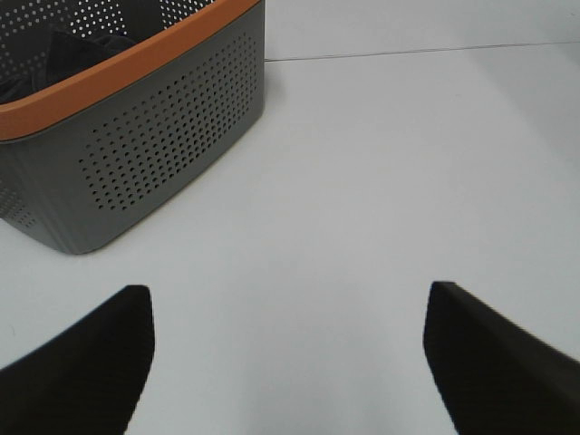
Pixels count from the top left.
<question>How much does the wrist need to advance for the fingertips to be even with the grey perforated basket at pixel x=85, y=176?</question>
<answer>Approx. 28.1 centimetres.</answer>
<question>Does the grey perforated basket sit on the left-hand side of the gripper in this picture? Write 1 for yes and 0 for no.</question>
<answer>1</answer>
